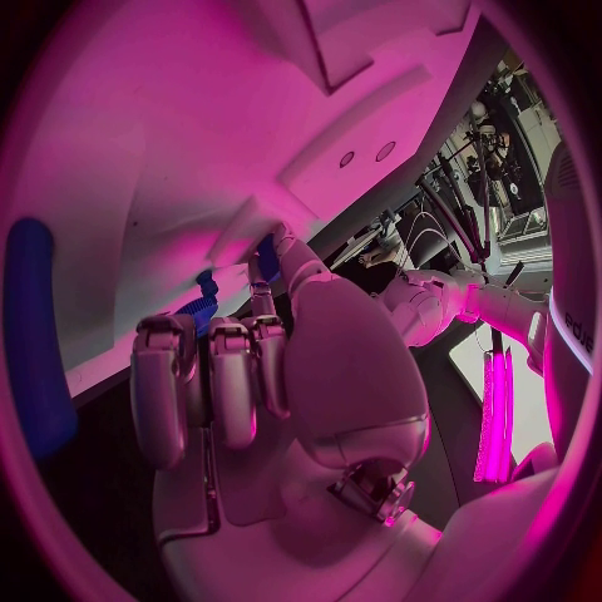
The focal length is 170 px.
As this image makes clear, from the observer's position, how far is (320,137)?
0.07 m

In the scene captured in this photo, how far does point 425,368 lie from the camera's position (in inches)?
74.36

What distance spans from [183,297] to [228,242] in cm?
6.9

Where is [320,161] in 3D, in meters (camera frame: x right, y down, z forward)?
(0.014, -0.064, 0.083)

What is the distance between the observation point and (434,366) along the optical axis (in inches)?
70.54

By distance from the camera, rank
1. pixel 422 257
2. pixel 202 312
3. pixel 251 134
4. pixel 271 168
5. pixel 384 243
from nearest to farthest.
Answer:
pixel 251 134 → pixel 271 168 → pixel 202 312 → pixel 422 257 → pixel 384 243

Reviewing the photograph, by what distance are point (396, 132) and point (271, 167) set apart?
0.334 ft

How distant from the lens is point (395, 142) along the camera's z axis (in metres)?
0.10

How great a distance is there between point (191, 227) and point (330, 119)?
86 mm

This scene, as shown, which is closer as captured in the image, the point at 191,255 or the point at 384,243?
the point at 191,255

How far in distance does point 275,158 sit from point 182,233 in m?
0.06

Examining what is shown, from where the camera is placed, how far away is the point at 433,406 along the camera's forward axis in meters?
1.42

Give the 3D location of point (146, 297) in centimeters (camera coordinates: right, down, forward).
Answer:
(-10.1, -0.2, 8.7)

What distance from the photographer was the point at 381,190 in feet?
0.84

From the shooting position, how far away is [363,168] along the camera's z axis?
0.389 feet

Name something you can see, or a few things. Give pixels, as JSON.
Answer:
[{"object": "long blue peg", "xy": [39, 340]}, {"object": "board", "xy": [163, 139]}]

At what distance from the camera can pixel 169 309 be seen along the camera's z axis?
0.414 ft

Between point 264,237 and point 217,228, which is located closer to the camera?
point 217,228
